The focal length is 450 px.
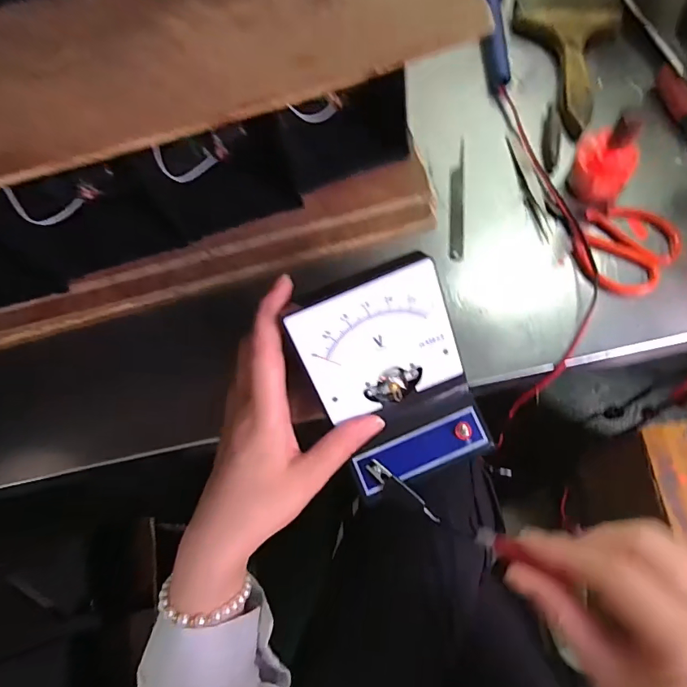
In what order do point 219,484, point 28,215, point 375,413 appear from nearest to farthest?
point 219,484, point 375,413, point 28,215

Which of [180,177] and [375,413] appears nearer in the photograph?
[375,413]

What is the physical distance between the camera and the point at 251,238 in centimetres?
39.5

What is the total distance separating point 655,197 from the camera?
1.342 ft

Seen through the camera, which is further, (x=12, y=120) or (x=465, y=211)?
(x=465, y=211)

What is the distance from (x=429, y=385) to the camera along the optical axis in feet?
0.958

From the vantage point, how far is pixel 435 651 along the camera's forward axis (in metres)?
0.404

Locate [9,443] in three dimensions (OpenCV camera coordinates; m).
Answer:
(-0.333, 0.105, 0.492)

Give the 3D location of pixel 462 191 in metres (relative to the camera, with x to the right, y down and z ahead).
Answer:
(0.105, -0.128, 0.393)

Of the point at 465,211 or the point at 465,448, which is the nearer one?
the point at 465,448

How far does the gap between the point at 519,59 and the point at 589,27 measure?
66mm

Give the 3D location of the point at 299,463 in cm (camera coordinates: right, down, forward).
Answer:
(-2.5, 7.4, 27.3)

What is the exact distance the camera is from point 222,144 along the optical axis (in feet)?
1.177

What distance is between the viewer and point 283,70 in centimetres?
26.4

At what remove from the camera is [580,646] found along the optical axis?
195mm

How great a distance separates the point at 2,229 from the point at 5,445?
0.220 metres

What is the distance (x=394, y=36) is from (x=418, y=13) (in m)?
0.018

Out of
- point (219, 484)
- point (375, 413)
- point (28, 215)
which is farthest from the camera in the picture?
point (28, 215)

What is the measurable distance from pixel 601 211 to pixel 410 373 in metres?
0.225

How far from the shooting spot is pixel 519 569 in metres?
0.217

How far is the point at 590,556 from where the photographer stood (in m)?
0.201

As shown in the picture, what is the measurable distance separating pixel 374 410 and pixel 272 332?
0.266 feet

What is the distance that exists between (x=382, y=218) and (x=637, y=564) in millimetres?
301
